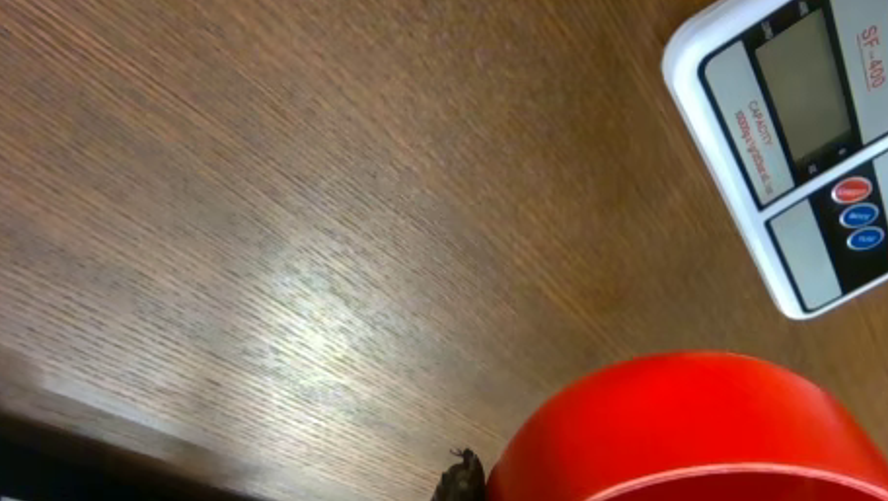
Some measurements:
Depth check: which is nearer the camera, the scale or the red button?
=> scale
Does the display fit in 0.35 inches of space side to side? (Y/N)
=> N
